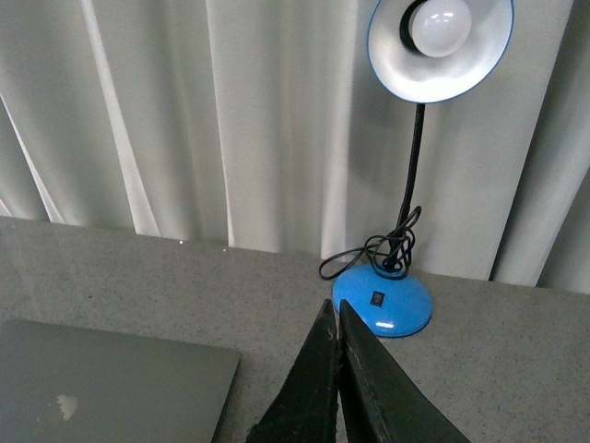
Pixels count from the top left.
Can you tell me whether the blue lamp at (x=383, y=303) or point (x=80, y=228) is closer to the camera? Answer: the blue lamp at (x=383, y=303)
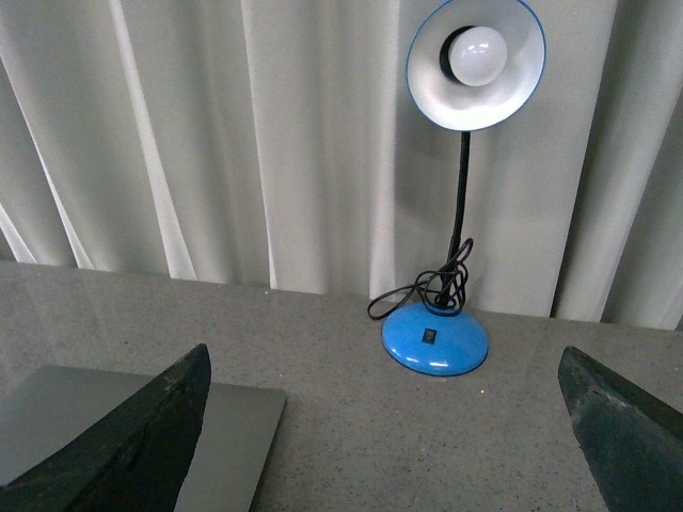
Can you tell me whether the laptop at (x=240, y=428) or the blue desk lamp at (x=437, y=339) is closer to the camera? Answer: the laptop
